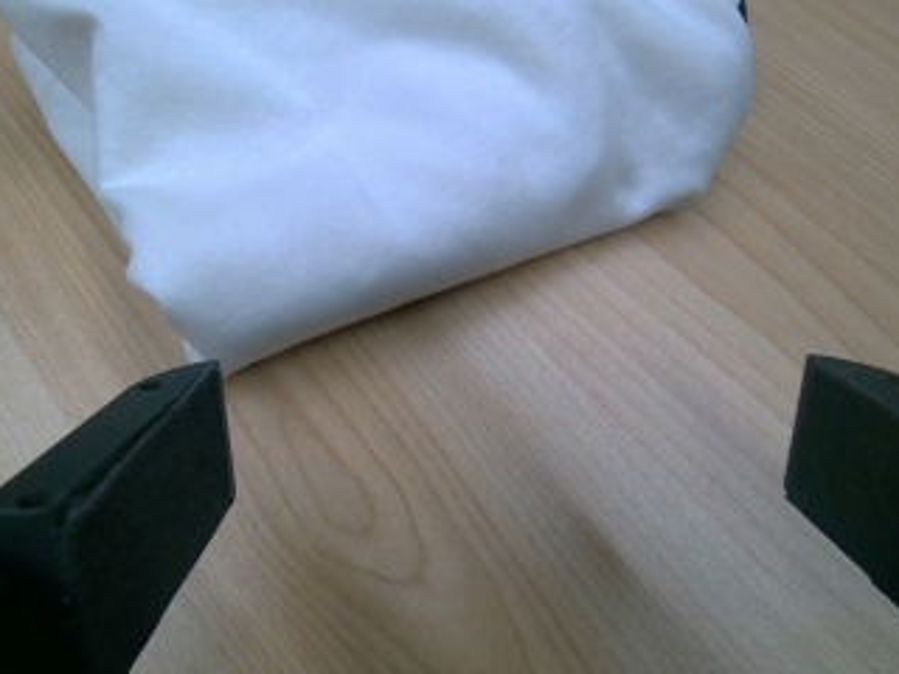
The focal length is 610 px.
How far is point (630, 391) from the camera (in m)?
0.142
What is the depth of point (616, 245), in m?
0.159
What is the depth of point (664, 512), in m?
0.130
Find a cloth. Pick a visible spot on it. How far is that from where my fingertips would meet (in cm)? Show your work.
Where the fingertips would meet: at (499, 372), depth ≈ 11.2 cm
Cloth: at (391, 155), depth ≈ 13.1 cm
Forward = object depth - fingertip depth = 13.1 - 11.2 = 1.9 cm
Right of the fingertips ≈ -2.2 cm
Down from the fingertips ≈ -4.5 cm
Distance = sqrt(forward^2 + right^2 + down^2) = sqrt(1.9^2 + (-2.2)^2 + (-4.5)^2) = 5.4 cm
